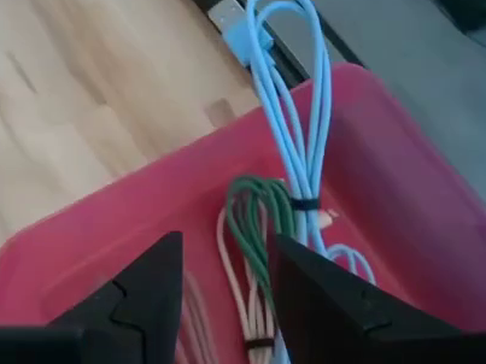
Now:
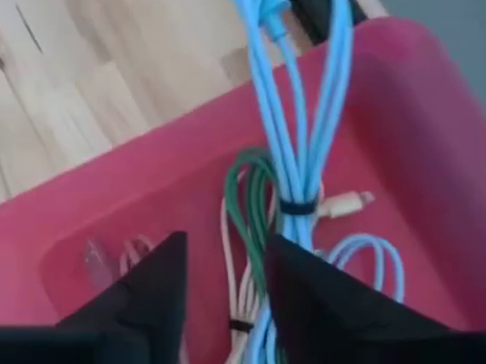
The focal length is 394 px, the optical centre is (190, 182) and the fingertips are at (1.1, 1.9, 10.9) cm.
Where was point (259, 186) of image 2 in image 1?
[253, 208]
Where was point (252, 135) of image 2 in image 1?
[244, 164]
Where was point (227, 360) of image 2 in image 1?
out of view
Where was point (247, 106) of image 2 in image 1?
[242, 137]
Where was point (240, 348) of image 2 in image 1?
out of view
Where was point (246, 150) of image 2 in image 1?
[239, 177]
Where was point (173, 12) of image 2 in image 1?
[158, 68]
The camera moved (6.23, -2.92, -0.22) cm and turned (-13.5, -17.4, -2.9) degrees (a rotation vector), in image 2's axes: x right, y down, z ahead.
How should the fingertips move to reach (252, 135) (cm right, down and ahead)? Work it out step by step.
Match in image 1: (244, 164)
Lens distortion: small
Corrected for the turn = (244, 164) rotated by (13.5, 17.4, 2.9) degrees = (385, 67)
Parallax in x = 385 - 252 = 133 px
Pixels from centre = 385 - 190 = 195 px
Depth = (focal length * move right - pixels from centre * move ahead) / parallax = (394 * 6.23 - 195 * (-0.22)) / 133 = (2454.62 - (-42.9)) / 133 = 2497.52 / 133 = 18.8 cm
Right of the camera = (x - centre x) * depth / focal length = (252 - 190) * 18.8 / 394 = 3.0 cm
Down from the camera = (y - centre y) * depth / focal length = (135 - 182) * 18.8 / 394 = -2.2 cm
Offset = (right, down, depth) - fingertips = (3.0, -2.2, 18.8) - (1.1, 1.9, 10.9) = (1.9, -4.1, 7.9) cm
Between the fingers? no
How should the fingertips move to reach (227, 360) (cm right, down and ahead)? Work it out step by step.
Match in image 1: out of view, so can't triangulate
Depth ≈ 17.3 cm
Right of the camera = (x - centre x) * depth / focal length = (227 - 190) * 17.3 / 394 = 1.6 cm
Down from the camera = (y - centre y) * depth / focal length = (360 - 182) * 17.3 / 394 = 7.8 cm
Offset = (right, down, depth) - fingertips = (1.6, 7.8, 17.3) - (1.1, 1.9, 10.9) = (0.5, 5.9, 6.4) cm
Between the fingers? no
